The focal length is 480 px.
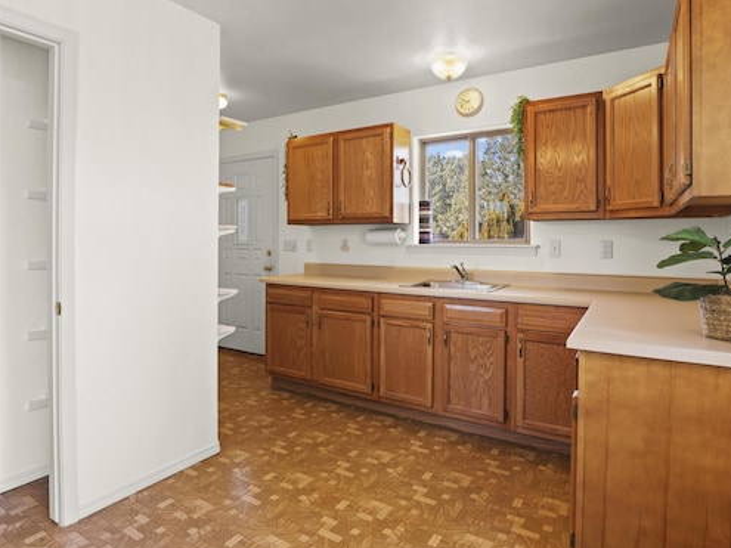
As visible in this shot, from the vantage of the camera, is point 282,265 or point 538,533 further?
point 282,265

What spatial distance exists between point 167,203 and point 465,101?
228 cm

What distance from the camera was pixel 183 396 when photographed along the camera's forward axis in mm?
2526

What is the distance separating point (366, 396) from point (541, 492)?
1.35 meters

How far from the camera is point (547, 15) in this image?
8.49 feet

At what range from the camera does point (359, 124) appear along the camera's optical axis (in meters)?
4.09

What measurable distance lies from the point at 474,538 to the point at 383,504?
0.43 m

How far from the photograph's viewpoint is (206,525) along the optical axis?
79.5 inches

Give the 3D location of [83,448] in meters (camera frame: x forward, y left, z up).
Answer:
(2.07, 1.23, -0.76)

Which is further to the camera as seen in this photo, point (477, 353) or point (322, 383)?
point (322, 383)

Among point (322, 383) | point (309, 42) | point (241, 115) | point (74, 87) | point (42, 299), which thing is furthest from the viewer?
point (241, 115)

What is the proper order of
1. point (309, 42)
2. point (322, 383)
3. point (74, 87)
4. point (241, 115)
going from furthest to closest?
1. point (241, 115)
2. point (322, 383)
3. point (309, 42)
4. point (74, 87)

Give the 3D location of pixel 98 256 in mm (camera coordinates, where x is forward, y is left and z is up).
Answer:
(2095, 1188, 80)

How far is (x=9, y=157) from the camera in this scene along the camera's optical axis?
7.31 feet

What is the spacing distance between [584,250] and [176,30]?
2744 millimetres

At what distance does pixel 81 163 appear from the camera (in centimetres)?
201

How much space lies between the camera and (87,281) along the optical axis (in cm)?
206

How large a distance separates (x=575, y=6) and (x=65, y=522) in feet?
11.2

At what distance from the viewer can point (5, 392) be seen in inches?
89.4

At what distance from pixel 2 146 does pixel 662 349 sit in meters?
2.83

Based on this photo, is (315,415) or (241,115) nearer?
(315,415)

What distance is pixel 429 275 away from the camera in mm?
3771

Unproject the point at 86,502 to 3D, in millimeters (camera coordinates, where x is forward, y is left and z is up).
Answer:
(2072, 1218, -996)
